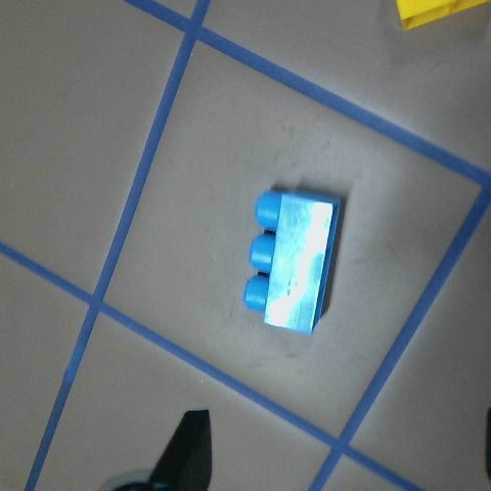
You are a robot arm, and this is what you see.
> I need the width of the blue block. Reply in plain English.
Approximately 0.06 meters.
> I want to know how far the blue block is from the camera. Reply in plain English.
Depth: 0.32 meters.
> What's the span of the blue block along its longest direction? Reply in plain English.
I'd say 0.10 meters.
